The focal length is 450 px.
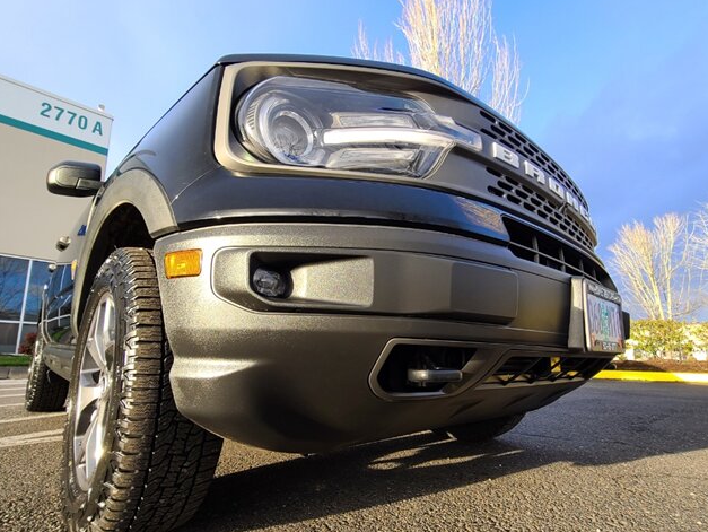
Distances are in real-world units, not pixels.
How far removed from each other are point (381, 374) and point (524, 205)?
2.74 feet

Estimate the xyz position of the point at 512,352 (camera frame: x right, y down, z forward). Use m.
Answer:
(0.46, 0.25, 1.30)

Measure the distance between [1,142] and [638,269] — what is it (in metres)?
26.8

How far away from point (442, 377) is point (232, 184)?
0.70m

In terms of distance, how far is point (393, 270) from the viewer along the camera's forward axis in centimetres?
105

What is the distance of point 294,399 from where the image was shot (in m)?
1.03

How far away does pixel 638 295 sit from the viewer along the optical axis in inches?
921

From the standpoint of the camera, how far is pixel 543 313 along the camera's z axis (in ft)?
4.56

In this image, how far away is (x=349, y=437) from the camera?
114 cm

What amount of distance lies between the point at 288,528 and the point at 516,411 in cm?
106

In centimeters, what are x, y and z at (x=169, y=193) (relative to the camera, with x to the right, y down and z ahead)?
(-51, -20, 125)

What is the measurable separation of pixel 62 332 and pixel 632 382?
913 cm

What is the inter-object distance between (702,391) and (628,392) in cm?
142

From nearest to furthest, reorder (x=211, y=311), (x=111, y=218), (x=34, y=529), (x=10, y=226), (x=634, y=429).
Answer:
(x=211, y=311), (x=34, y=529), (x=111, y=218), (x=634, y=429), (x=10, y=226)

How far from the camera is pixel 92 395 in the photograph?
4.96 ft

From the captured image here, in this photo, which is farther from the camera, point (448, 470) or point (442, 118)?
point (448, 470)

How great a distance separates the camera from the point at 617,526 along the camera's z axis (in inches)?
54.4

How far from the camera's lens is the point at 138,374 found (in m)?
1.13

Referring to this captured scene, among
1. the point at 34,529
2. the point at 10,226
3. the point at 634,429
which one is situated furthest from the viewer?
the point at 10,226

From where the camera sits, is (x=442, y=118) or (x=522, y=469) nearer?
(x=442, y=118)

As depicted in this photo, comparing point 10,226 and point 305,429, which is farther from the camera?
point 10,226

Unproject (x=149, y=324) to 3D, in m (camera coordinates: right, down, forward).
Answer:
(-0.56, 0.16, 1.19)

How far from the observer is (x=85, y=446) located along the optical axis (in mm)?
1412
